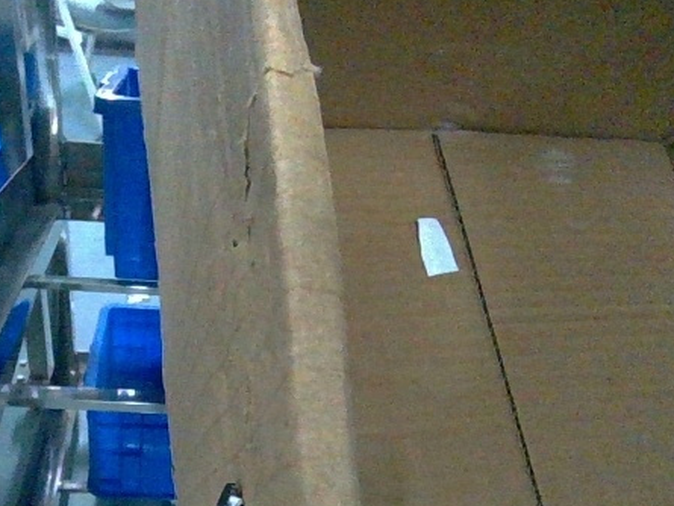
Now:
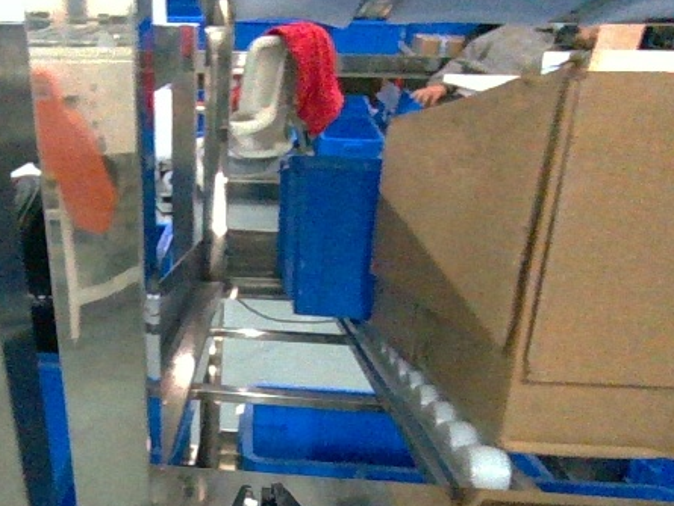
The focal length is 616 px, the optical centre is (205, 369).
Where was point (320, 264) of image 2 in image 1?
[135, 225]
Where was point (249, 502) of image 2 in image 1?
on the gripper
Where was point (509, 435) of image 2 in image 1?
out of view
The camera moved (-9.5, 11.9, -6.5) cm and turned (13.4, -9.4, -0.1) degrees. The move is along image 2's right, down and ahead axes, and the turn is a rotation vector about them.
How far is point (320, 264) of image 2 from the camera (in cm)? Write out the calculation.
Match in image 1: (135, 225)
Lens distortion: small
Without the rotation = (135, 225) rotated by (-13.4, 9.4, 0.1) degrees = (237, 372)
Shift in y = 372 − 264 = 108 px
Pixels from centre = 372 − 369 = 3 px
Depth = (focal length × move down − pixels from centre × move ahead) ÷ shift = (616 × 11.9 − 3 × (-6.5)) ÷ 108 = (7330.4 − (-19.5)) ÷ 108 = 7349.9 ÷ 108 = 68.1 cm
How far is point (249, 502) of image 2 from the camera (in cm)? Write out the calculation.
Match in image 1: it moves with the camera, so can't triangulate
Estimated depth ≈ 9.1 cm
